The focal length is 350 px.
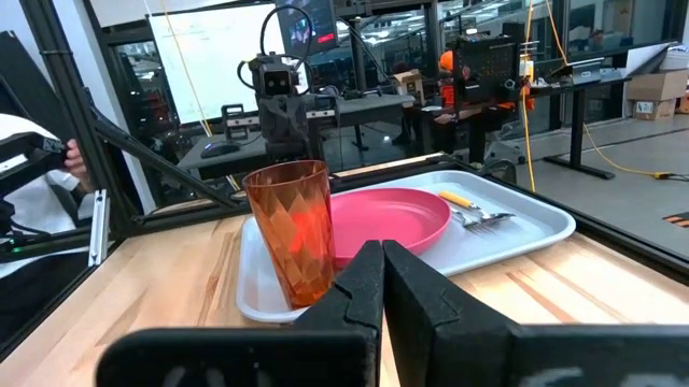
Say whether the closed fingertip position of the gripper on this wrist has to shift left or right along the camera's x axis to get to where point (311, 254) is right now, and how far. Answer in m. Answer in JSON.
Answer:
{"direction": "left", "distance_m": 0.052}

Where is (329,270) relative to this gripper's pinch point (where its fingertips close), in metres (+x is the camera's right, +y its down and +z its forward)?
(-0.033, 0.069, 0.292)

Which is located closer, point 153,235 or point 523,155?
point 153,235

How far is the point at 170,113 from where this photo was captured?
315.6 centimetres

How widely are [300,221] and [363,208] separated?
0.305 meters

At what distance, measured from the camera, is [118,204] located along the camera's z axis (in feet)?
2.246

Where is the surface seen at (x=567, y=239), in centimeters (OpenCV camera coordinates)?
(29.2, 6.0, 46.4)

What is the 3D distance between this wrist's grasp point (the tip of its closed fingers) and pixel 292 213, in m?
0.254

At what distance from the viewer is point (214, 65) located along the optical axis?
2.893 m

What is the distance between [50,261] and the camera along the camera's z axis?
66.6 centimetres

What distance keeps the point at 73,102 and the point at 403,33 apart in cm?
339.4

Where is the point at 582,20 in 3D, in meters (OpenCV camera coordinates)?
(2.640, -1.967, 3.913)

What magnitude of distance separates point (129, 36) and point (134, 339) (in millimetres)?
3915

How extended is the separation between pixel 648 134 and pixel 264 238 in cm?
450.1

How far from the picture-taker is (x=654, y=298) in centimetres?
33.9

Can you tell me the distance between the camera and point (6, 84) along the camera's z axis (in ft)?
7.749

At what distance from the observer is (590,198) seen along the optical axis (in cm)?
244.8

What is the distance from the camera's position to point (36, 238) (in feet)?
2.373

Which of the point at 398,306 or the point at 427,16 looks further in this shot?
the point at 427,16

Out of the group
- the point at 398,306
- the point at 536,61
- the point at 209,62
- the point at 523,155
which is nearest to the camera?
the point at 398,306

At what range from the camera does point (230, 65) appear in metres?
2.908

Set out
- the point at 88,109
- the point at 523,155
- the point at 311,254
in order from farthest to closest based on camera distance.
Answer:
the point at 523,155 → the point at 88,109 → the point at 311,254

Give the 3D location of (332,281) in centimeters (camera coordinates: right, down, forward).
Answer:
(-2.0, 10.1, 40.5)

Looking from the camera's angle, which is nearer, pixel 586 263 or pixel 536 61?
pixel 586 263

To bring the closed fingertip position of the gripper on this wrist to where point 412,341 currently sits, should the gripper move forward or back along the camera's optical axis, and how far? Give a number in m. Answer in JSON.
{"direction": "back", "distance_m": 0.037}

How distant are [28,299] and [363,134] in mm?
3244

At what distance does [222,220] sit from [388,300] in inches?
27.36
